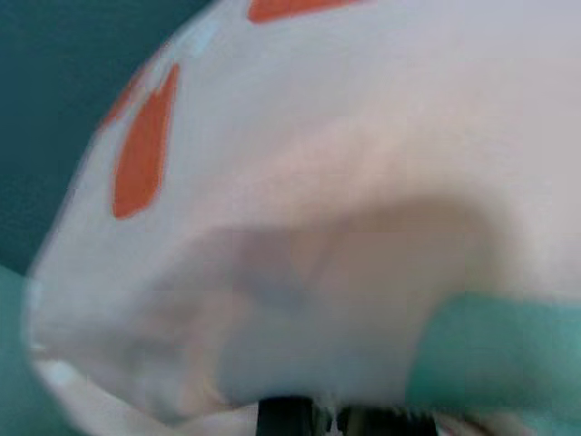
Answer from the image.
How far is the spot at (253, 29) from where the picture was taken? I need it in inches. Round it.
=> I'd say 4 in.
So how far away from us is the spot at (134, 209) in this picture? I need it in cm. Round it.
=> About 10 cm from the camera.
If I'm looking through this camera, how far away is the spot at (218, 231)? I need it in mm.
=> Around 70 mm.
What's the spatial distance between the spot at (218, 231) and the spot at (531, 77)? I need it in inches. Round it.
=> That's roughly 2 in.
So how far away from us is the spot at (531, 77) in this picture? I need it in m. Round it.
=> Maybe 0.05 m.
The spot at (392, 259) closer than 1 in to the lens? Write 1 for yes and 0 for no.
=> 0
